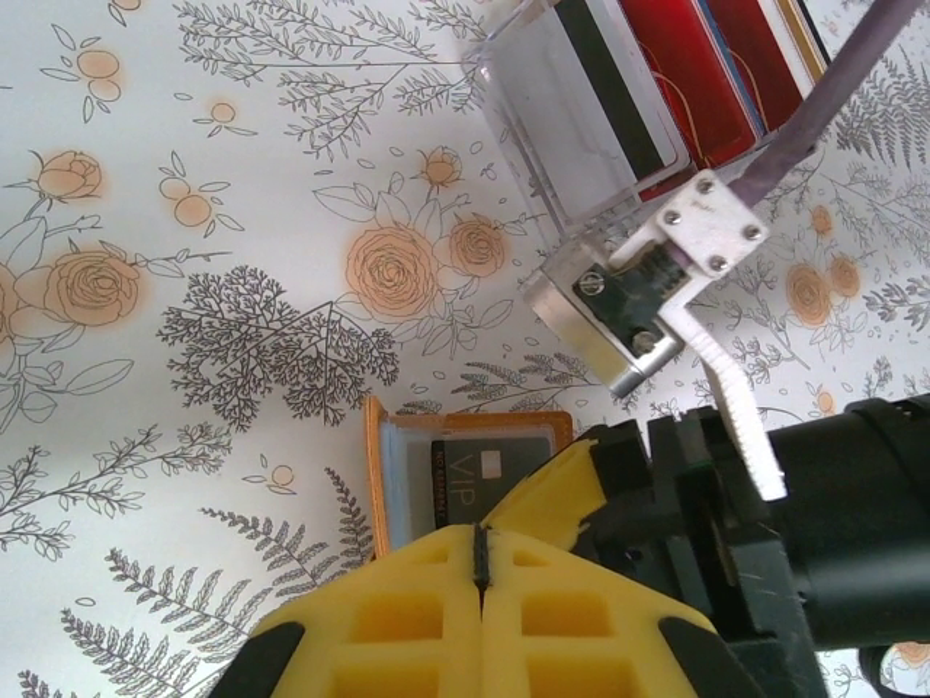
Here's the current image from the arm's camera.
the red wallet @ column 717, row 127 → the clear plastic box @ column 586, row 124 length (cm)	5.6
